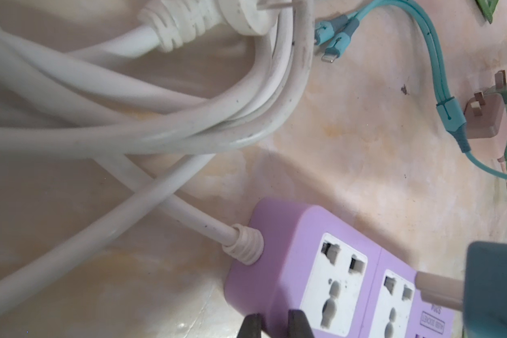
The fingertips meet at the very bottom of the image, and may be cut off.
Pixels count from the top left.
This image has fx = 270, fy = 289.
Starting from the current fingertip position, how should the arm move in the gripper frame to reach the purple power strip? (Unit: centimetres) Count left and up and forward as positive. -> 0.1, 1.0, 0.8
